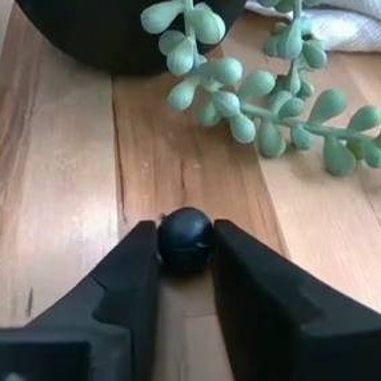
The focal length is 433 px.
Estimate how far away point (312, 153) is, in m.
0.134
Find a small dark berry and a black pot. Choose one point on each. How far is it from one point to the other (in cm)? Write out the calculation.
Small dark berry: pixel (183, 229), depth ≈ 10.3 cm
Black pot: pixel (88, 4), depth ≈ 12.7 cm
Offset in the image plane ≈ 6.8 cm
Depth offset = 12.7 - 10.3 = 2.4 cm
Straight-line distance = √(offset in the image plane² + depth offset²) = √(6.8² + 2.4²) = 7.2 cm
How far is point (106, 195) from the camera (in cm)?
12.6
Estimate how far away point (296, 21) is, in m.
0.122
